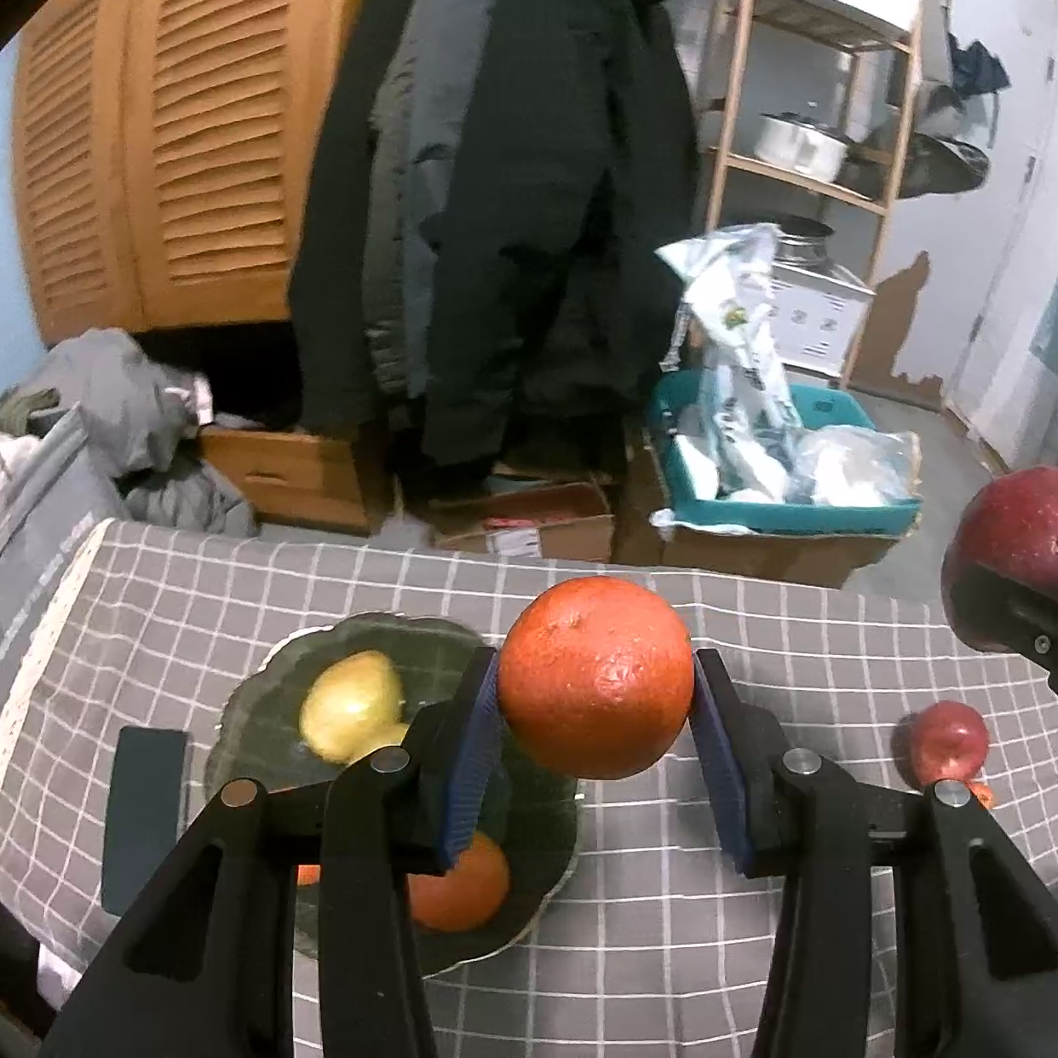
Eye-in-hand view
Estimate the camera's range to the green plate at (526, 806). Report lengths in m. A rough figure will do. 0.29 meters.
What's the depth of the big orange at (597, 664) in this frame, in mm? 98 millimeters.
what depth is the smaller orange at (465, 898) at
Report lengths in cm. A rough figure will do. 21 centimeters.
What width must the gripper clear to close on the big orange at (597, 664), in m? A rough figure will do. 0.04 meters.
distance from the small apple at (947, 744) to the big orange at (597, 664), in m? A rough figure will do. 0.36 meters.
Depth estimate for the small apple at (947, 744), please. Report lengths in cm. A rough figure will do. 30 centimeters.
